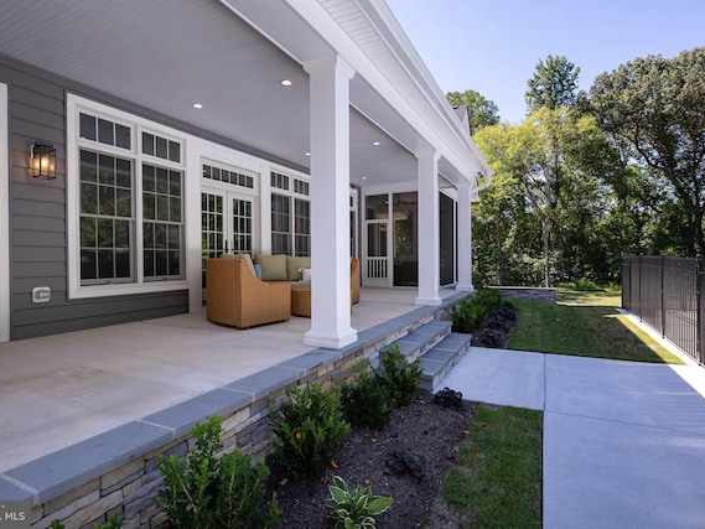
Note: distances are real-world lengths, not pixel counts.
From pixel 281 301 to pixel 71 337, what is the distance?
2.25 meters

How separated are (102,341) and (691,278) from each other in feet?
23.0

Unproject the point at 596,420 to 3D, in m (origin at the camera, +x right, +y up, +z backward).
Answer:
(1.99, -1.28, -3.44)

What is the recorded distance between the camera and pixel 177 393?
2.49m

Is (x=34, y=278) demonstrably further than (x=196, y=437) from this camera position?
Yes

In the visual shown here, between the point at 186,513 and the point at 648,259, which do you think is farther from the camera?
the point at 648,259

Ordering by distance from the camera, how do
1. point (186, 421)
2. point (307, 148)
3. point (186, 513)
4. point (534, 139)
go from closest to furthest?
point (186, 513), point (186, 421), point (307, 148), point (534, 139)

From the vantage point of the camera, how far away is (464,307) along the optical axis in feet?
22.2

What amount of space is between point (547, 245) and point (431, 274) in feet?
37.9

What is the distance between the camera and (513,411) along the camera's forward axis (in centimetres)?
360

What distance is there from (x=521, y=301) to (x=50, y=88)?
10571 mm

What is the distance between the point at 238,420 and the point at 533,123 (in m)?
17.1

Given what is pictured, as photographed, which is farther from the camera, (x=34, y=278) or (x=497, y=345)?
(x=497, y=345)

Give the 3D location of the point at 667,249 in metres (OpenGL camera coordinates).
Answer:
(12.27, 0.58, -16.49)

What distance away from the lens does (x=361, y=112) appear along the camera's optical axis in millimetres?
5087

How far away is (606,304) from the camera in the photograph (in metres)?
11.5

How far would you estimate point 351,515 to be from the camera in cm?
194

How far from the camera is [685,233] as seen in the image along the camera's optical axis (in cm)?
1671

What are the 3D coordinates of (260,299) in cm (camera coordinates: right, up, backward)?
(-107, -40, -478)

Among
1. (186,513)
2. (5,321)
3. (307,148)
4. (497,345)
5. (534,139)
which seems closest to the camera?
(186,513)

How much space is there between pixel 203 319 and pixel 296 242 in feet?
11.0

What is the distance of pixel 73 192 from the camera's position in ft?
14.7

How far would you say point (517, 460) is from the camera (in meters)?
2.78
